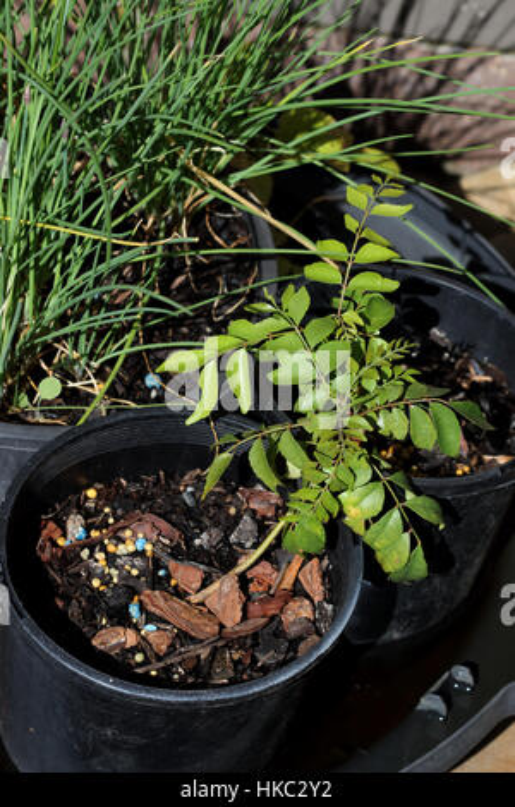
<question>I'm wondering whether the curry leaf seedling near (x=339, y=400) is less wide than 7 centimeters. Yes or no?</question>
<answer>no</answer>
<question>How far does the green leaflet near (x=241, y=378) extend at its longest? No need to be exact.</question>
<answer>3 centimeters</answer>
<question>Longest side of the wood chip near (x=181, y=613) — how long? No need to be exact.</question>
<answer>5 centimeters</answer>
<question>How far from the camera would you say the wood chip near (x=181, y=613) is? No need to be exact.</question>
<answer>84 centimeters</answer>
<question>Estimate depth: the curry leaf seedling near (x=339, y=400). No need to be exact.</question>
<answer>79 centimeters</answer>
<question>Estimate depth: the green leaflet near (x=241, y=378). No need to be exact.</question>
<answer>75 centimeters</answer>
